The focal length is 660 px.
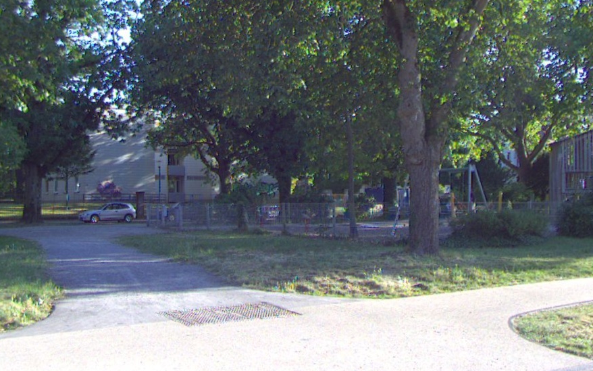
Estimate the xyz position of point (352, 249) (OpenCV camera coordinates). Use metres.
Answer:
(1.07, 1.23, 13.42)

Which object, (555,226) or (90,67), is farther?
(90,67)

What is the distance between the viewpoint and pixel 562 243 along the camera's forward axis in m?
17.0

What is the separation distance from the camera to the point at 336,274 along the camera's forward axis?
1119 cm

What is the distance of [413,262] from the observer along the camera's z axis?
12.2 meters

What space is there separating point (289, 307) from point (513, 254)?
7.09m

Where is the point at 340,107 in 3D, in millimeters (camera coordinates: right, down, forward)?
(1272, -2280, 20723)

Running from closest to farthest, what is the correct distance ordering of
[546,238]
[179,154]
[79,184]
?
[546,238] → [79,184] → [179,154]

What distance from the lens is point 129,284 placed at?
33.0 feet

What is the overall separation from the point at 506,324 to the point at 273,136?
27460 mm

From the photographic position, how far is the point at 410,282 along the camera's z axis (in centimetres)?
1098

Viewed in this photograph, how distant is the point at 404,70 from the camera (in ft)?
43.7

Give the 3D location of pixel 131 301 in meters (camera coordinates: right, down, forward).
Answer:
(-2.20, 1.48, 8.64)

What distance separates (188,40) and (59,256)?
200 inches

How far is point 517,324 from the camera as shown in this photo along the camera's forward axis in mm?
8195

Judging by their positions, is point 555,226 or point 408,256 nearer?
point 408,256

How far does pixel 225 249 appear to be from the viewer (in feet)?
46.7

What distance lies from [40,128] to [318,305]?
2275 centimetres

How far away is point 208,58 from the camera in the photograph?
12498mm

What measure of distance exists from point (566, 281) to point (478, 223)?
6.83m

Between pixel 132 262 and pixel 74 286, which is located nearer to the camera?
pixel 74 286

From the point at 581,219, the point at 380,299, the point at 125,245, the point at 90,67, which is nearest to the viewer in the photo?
the point at 380,299

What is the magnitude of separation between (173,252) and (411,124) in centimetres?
554
